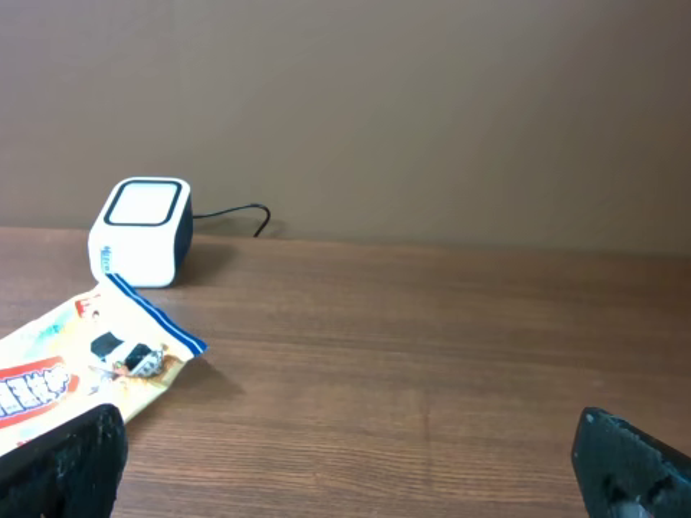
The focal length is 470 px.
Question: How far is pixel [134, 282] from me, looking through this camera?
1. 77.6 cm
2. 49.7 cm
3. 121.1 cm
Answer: 2.

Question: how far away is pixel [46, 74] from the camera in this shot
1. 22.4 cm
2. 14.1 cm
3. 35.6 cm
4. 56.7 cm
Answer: 4.

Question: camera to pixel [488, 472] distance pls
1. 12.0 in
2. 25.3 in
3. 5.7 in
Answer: 1.

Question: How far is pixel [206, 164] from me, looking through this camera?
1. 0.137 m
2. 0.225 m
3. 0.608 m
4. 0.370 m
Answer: 3.

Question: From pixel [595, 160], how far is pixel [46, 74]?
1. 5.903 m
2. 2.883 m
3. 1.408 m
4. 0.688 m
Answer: 4.

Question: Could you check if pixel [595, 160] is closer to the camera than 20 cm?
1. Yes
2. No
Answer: 2.

